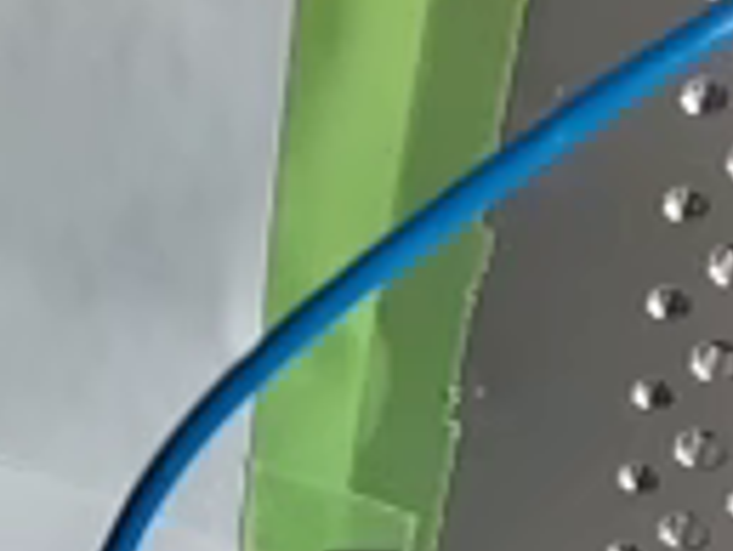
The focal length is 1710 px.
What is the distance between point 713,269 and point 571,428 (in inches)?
1.79

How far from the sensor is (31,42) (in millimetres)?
342

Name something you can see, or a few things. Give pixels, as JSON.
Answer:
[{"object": "blue cable", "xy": [480, 173]}]

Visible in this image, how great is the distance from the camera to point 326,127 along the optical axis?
323mm

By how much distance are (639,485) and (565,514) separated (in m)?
0.016

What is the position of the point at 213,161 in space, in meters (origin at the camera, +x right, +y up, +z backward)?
(-0.030, 0.022, -0.337)

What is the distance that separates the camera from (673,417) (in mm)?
329

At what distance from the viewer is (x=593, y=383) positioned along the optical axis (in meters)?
0.331

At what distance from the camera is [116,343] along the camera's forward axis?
1.221ft

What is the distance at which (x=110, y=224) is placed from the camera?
0.356 m

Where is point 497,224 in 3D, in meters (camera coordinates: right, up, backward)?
(0.023, 0.009, -0.320)

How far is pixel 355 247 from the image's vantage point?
0.333m

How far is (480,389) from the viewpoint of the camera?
0.340 metres

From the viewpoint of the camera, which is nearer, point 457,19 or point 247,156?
point 457,19

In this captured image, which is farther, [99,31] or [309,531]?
[309,531]

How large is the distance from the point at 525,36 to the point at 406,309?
0.202ft

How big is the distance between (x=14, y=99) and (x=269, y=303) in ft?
0.223

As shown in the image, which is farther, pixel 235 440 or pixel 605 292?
pixel 235 440
